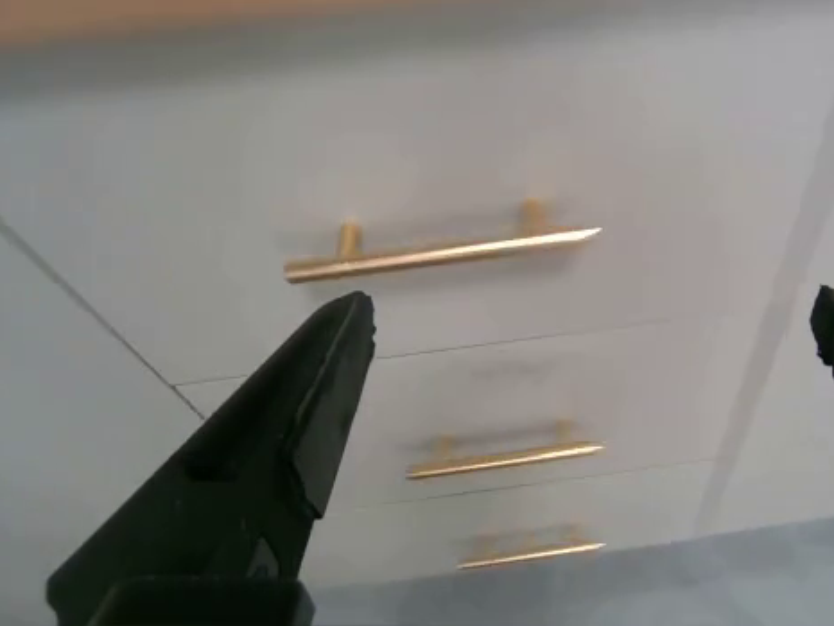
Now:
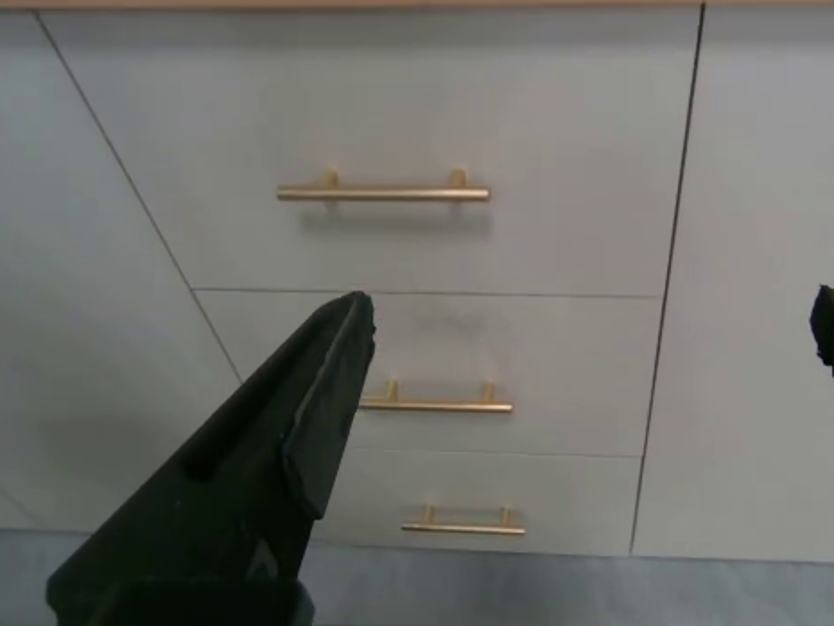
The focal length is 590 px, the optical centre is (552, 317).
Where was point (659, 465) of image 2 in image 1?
[731, 460]
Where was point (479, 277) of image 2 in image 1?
[553, 320]
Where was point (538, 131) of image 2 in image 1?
[638, 150]
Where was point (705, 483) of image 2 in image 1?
[776, 466]
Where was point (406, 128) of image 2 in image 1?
[469, 170]
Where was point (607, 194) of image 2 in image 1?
[712, 209]
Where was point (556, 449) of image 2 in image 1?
[626, 466]
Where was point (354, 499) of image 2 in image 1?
[402, 549]
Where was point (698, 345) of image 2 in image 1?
[791, 345]
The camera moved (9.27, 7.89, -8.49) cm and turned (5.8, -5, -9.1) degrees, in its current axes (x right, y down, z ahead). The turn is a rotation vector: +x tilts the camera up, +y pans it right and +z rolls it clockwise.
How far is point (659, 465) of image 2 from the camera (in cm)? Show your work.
In image 1: (731, 460)
Lens distortion: small
Without the rotation = (731, 460) rotated by (-5.8, 5, 9.1) degrees = (764, 563)
Shift in x = 764 - 659 = 105 px
Pixels from centre = 764 - 552 = 212 px
Depth = (focal length * move right - pixels from centre * move ahead) / shift = (590 * 9.27 - 212 * (-8.49)) / 105 = (5469.3 - (-1799.88)) / 105 = 7269.18 / 105 = 69.2 cm
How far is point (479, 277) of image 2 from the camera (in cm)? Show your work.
In image 1: (553, 320)
Lens distortion: small
Without the rotation = (553, 320) rotated by (-5.8, 5, 9.1) degrees = (599, 384)
Shift in x = 599 - 479 = 120 px
Pixels from centre = 599 - 552 = 47 px
Depth = (focal length * move right - pixels from centre * move ahead) / shift = (590 * 9.27 - 47 * (-8.49)) / 120 = (5469.3 - (-399.03)) / 120 = 5868.33 / 120 = 48.9 cm
